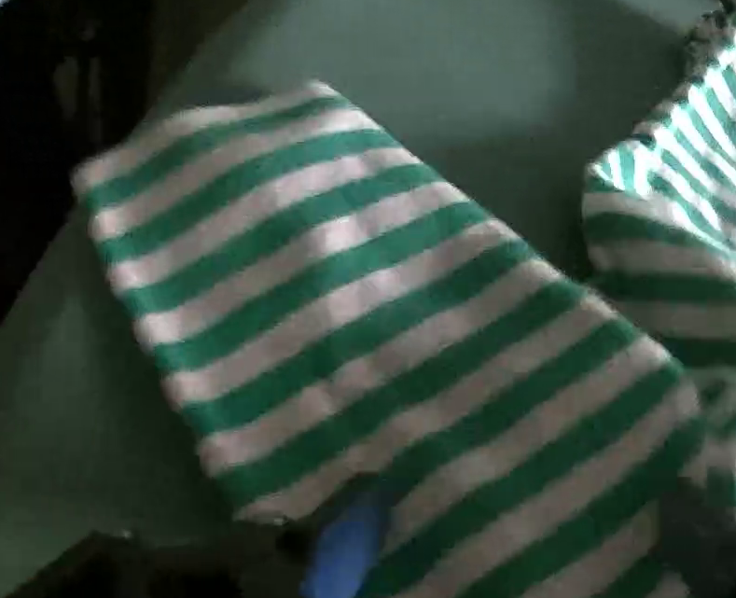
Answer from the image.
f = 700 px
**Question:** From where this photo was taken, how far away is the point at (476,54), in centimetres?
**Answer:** 27.8 centimetres

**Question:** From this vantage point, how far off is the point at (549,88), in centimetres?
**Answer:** 28.0 centimetres

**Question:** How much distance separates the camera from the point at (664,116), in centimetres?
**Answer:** 27.4 centimetres

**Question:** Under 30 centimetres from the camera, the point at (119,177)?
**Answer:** yes

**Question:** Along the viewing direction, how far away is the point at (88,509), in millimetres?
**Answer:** 147 millimetres

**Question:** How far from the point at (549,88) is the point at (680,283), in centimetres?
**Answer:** 12.2 centimetres

